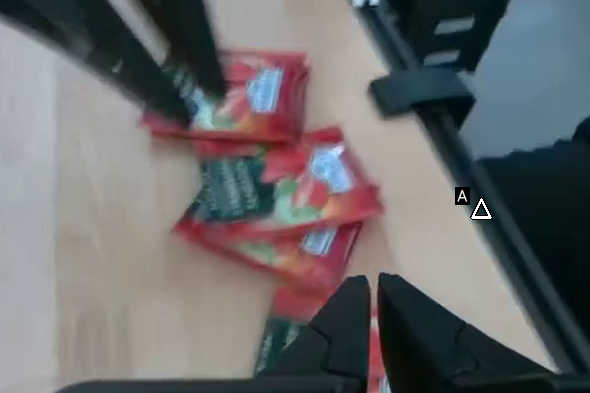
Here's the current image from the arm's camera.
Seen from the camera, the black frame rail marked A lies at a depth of 0.205 m.
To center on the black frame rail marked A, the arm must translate right.
